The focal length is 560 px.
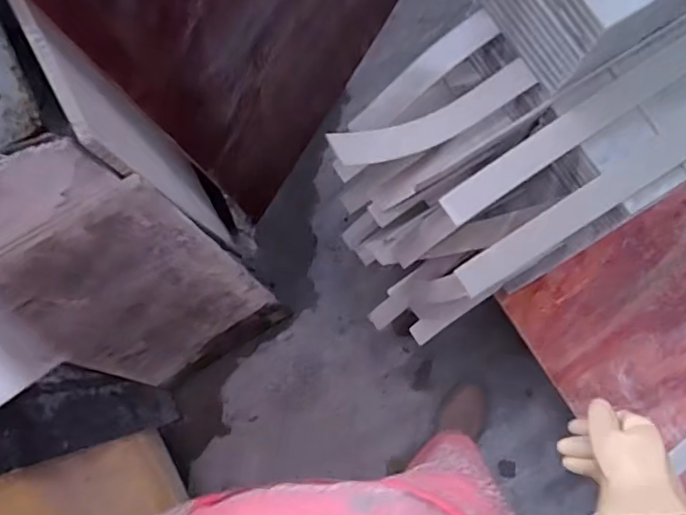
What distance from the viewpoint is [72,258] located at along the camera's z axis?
0.678 m

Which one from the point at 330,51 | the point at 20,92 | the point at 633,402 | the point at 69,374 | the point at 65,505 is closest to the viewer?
the point at 20,92

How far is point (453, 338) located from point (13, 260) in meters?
0.837

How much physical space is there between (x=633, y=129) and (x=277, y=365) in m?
0.804

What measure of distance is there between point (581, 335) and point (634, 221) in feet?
0.761

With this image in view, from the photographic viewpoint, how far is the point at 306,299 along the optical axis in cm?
120.3

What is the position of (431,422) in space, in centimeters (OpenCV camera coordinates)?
(19.0, 35.3, 116.5)

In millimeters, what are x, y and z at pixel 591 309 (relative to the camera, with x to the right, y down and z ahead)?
(449, 94, 984)

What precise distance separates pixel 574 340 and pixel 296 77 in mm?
690

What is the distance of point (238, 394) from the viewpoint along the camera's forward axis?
1149 mm

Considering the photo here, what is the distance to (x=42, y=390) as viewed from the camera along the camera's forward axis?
2.598 feet

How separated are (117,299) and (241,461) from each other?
0.501 meters

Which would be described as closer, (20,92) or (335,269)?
(20,92)

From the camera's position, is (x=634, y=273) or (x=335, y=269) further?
(x=335, y=269)

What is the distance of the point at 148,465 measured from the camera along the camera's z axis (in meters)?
0.933

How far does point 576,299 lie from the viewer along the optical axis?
0.987 metres

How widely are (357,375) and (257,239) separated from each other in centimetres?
35.8

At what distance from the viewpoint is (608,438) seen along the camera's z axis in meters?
0.505

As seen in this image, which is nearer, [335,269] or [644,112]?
[644,112]

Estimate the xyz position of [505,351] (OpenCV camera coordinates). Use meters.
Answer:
(0.354, 0.206, 1.193)

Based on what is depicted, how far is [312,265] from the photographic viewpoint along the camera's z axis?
1.209 meters

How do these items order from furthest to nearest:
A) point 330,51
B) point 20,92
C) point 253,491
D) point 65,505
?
point 330,51
point 65,505
point 20,92
point 253,491

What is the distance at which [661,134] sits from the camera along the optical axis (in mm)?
610
